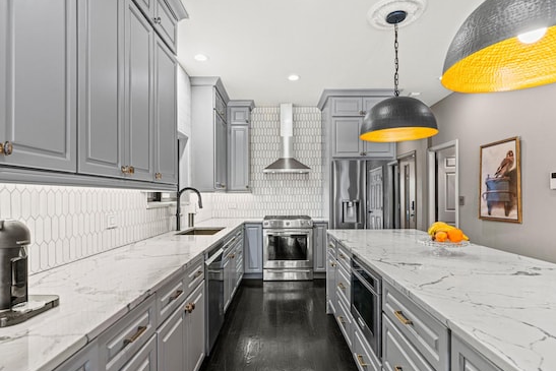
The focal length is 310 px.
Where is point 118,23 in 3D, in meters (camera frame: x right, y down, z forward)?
(-0.84, -0.85, 1.65)

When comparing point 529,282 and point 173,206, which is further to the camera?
point 173,206

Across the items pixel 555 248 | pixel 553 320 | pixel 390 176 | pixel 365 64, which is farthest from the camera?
pixel 390 176

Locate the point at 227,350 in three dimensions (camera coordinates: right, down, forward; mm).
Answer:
(-428, 1384, 2550)

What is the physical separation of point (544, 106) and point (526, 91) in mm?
278

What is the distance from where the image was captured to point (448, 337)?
100 cm

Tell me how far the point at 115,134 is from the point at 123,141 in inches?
3.5

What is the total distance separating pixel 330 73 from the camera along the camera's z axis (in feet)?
12.9

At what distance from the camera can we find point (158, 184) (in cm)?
219

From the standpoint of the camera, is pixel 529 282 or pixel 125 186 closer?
pixel 529 282

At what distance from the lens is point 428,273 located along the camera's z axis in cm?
149

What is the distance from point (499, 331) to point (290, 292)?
11.3 ft

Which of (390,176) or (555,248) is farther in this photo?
(390,176)

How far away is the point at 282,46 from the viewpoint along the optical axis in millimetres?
3182

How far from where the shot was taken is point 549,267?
1603mm

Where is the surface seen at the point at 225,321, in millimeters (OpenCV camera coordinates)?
(-545, 1401, 3129)

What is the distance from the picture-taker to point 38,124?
42.7 inches

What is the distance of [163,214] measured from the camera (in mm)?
3126

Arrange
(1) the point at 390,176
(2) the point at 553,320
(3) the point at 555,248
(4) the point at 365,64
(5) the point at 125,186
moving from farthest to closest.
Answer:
1. (1) the point at 390,176
2. (4) the point at 365,64
3. (3) the point at 555,248
4. (5) the point at 125,186
5. (2) the point at 553,320

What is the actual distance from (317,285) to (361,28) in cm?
328

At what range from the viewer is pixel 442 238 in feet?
6.32

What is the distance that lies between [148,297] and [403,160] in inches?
228

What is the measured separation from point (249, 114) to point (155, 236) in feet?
9.38
